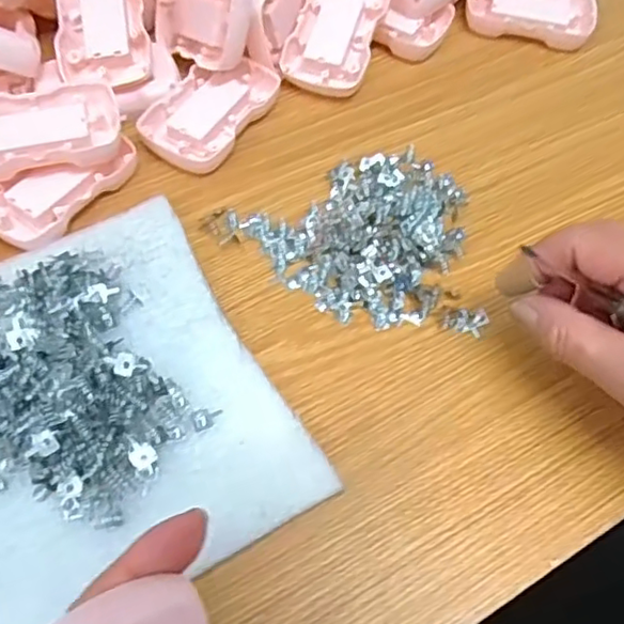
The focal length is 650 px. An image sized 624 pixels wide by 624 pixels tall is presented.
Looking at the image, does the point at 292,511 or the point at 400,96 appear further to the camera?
the point at 400,96

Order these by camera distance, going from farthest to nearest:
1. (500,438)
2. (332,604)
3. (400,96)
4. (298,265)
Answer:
(400,96) > (298,265) > (500,438) > (332,604)

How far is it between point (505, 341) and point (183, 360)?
16.3cm

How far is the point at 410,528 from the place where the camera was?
285 millimetres

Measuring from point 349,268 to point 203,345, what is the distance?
87 millimetres

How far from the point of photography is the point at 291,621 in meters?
0.264

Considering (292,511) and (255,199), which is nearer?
(292,511)

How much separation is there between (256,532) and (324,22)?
32.2cm

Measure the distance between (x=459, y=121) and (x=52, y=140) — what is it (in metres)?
0.248

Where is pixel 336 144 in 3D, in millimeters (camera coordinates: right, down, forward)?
(15, -103, 402)

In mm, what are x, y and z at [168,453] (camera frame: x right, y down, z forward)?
(-63, 62, 285)

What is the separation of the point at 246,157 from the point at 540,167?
0.178 m

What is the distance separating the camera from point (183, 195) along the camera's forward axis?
37.5 centimetres

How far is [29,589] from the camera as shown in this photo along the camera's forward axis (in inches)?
10.11

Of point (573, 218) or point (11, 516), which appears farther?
point (573, 218)

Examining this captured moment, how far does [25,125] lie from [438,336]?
0.831ft

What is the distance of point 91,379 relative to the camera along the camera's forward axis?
11.30 inches

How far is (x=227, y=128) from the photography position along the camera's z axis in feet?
1.278

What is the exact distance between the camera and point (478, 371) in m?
0.327

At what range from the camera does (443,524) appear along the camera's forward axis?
28.7cm

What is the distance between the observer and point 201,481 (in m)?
0.281

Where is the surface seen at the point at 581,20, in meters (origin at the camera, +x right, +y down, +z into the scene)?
(0.192, -0.207, 0.464)

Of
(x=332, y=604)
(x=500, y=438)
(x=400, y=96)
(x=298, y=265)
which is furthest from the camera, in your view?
(x=400, y=96)
